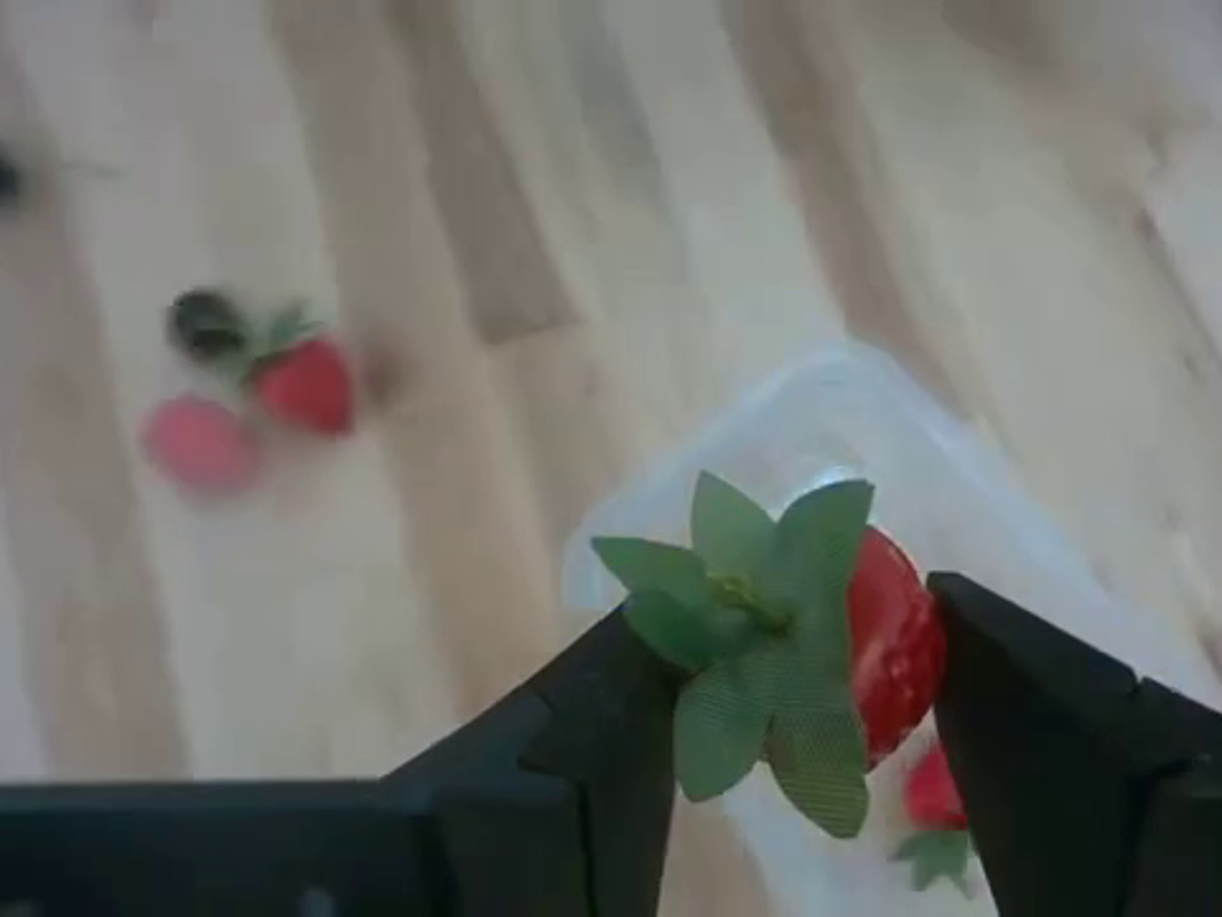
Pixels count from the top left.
1. If a scanner swept across the photo starting from its left edge, which would it reach first, the pink fruit at (199, 444) or the red strawberry at (894, 625)?
[1] the red strawberry [2] the pink fruit
2
2. Does dragging the pink fruit at (199, 444) leftward take it away from the middle of the image?
[1] no [2] yes
2
3. Judging sizes from this photo as if everything were the same distance away, would you underestimate or overestimate the size of the pink fruit at (199, 444) relative to the red strawberry at (894, 625)?
[1] overestimate [2] underestimate
2
